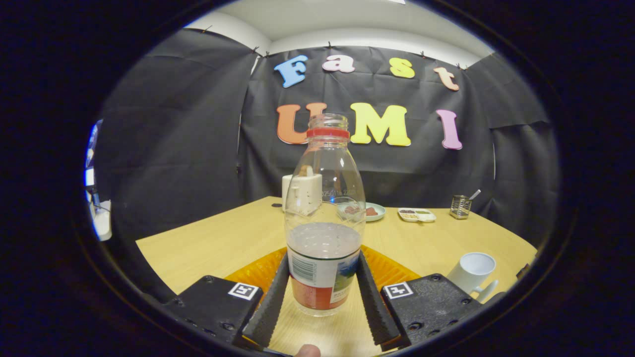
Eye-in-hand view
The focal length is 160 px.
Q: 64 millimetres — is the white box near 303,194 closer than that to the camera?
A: no
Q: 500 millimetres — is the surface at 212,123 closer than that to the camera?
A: no
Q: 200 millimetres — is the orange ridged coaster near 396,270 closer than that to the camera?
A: yes
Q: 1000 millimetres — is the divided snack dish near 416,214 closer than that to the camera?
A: yes
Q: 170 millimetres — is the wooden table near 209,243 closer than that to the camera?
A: no
